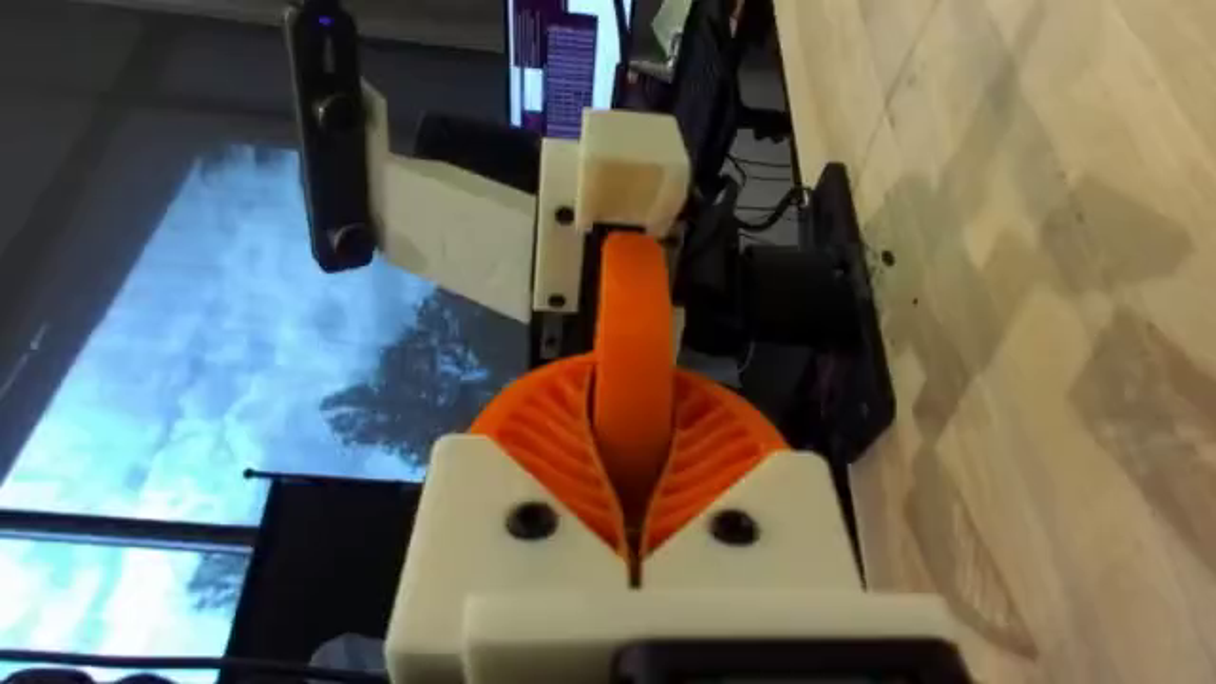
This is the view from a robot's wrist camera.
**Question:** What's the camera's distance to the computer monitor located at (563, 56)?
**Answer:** About 1849 millimeters.

